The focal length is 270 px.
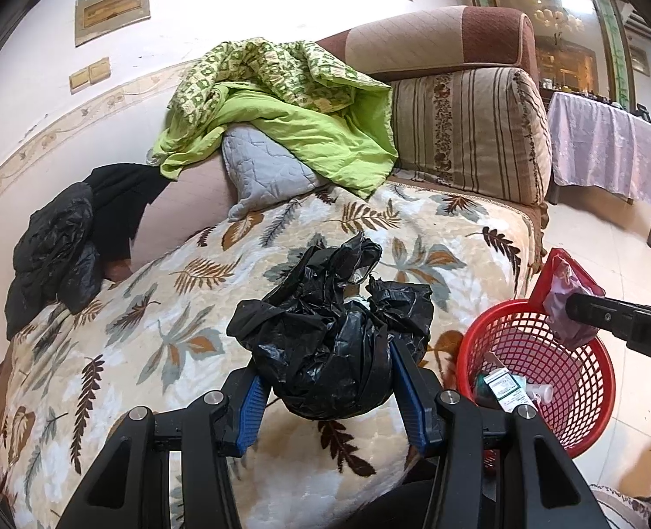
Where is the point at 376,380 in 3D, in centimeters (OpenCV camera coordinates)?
(1.8, 4.2, 9.0)

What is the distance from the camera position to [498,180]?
1.648ft

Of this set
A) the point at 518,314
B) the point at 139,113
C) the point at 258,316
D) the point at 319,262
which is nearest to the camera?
the point at 258,316

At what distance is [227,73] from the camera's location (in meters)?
0.691

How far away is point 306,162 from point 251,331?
2.255ft

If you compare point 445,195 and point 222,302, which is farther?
point 445,195

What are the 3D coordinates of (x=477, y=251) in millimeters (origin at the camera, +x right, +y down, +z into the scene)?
(247, -23, 388)

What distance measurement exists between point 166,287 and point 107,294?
0.798ft

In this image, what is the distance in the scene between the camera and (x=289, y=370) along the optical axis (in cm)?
8.9

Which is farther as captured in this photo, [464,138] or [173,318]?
[464,138]

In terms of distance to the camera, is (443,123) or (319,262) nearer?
(319,262)

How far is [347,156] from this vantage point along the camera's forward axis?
28.34 inches

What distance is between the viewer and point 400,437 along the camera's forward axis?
0.210m

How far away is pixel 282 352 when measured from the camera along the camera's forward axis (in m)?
0.093

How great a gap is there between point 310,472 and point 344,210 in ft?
1.679

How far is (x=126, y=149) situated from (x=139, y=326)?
748 millimetres

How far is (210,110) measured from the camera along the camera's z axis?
26.80 inches

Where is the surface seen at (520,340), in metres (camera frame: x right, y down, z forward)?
(0.270, 0.102, 0.288)

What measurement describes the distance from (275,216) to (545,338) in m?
0.623

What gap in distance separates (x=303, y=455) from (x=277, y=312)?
0.182 meters

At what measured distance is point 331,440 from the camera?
0.208 meters

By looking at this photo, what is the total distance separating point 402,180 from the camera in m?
0.703

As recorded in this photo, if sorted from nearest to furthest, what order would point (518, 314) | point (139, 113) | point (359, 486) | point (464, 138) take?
point (359, 486) < point (518, 314) < point (464, 138) < point (139, 113)
